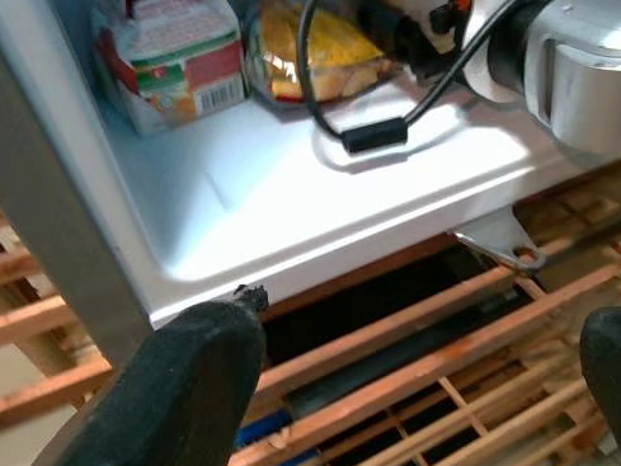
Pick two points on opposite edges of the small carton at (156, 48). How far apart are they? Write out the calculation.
Actual span ≈ 7.3 cm
Endpoints: (94, 53), (241, 42)
Apparent span = √((241 - 94)² + (53 - 42)²) = 147 px
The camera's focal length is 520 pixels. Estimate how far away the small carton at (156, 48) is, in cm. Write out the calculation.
Depth = focal length · actual span / apparent span = 520 · 7.3 / 147 = 25.8 cm
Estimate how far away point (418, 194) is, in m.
0.252
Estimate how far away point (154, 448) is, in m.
0.059
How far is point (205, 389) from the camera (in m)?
0.072
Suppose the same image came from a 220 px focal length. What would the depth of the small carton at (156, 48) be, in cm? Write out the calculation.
Depth = focal length · actual span / apparent span = 220 · 7.3 / 147 = 10.9 cm
